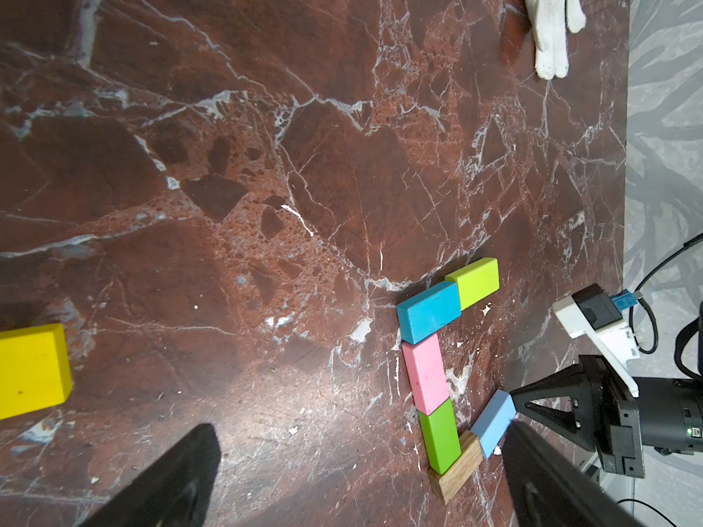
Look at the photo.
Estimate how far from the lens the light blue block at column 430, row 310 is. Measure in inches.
9.8 in.

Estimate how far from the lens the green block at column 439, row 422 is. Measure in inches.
10.4 in.

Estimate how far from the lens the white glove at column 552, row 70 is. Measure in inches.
13.5 in.

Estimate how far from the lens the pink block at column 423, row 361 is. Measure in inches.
9.8 in.

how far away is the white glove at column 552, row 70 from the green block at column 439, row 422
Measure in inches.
14.9 in.

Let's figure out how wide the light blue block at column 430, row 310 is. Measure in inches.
1.3 in.

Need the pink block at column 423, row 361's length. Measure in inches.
2.4 in.

